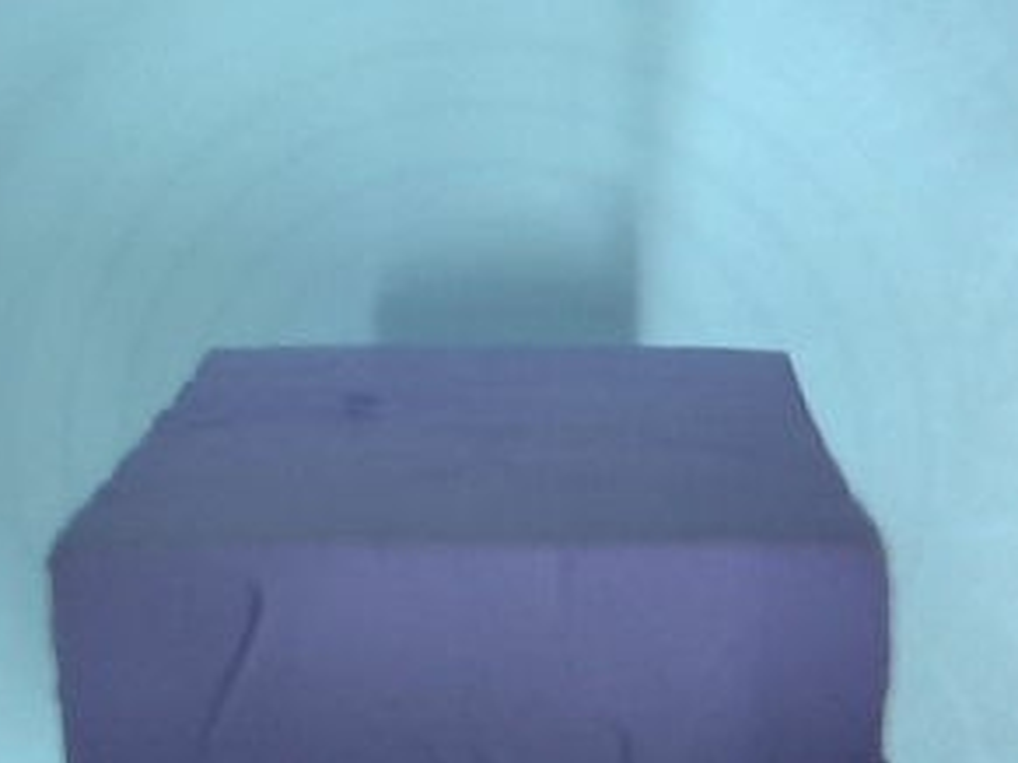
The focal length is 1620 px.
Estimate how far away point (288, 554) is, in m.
0.115
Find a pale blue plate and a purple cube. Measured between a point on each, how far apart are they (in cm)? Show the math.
Pale blue plate: pixel (96, 421), depth ≈ 19.9 cm
Purple cube: pixel (467, 722), depth ≈ 11.7 cm
Difference in the image plane ≈ 4.1 cm
Depth difference = 19.9 - 11.7 = 8.2 cm
Distance = √(difference in the image plane² + depth difference²) = √(4.1² + 8.2²) = 9.2 cm
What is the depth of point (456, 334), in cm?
19.5
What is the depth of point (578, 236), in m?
0.192
